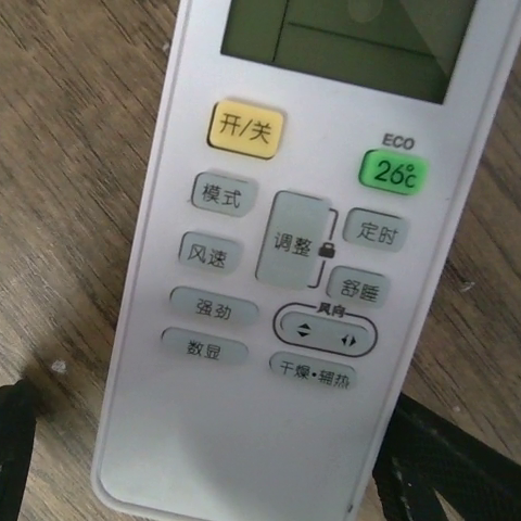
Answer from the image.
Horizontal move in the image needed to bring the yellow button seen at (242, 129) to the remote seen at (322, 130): right.
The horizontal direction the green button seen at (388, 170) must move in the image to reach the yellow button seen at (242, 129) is left.
